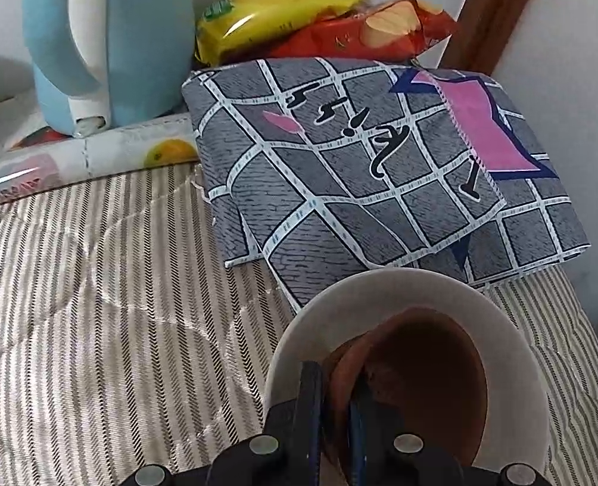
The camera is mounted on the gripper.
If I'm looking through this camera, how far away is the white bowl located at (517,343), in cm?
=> About 13.8 centimetres from the camera.
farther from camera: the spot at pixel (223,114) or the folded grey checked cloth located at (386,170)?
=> That's the folded grey checked cloth located at (386,170).
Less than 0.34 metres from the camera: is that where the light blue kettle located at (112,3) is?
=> yep
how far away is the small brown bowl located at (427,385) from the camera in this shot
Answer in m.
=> Approximately 0.122 metres.
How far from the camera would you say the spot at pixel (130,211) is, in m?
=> Roughly 0.226 metres.
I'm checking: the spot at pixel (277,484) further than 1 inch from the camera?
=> yep
